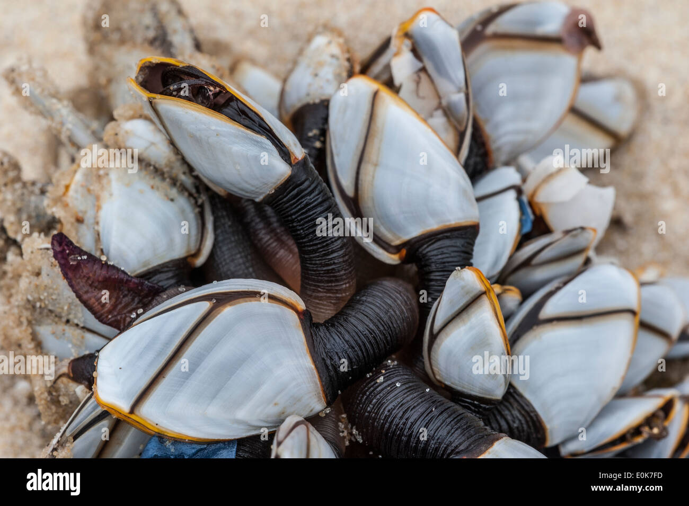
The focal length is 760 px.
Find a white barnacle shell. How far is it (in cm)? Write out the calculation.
Position in the image: (213, 364)
Opposite edges: (94, 387), (309, 347)
Apparent span = √((309 - 94)² + (387 - 347)²) = 219 px
Physical span ≈ 3.2 cm
Depth = focal length × physical span / apparent span = 760 × 3.2 / 219 = 11.1 cm
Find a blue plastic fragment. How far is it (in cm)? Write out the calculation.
Position in the image: (188, 450)
Opposite edges: (143, 449), (236, 450)
Apparent span = √((236 - 143)² + (450 - 449)²) = 93 px
Physical span ≈ 1.5 cm
Depth = focal length × physical span / apparent span = 760 × 1.5 / 93 = 12.3 cm
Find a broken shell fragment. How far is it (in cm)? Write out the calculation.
Position in the image: (568, 198)
Opposite edges: (527, 176), (609, 220)
Apparent span = √((609 - 527)² + (220 - 176)²) = 93 px
Physical span ≈ 1.9 cm
Depth = focal length × physical span / apparent span = 760 × 1.9 / 93 = 15.5 cm
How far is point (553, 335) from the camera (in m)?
0.135
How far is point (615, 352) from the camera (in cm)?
13.7
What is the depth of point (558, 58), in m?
0.158
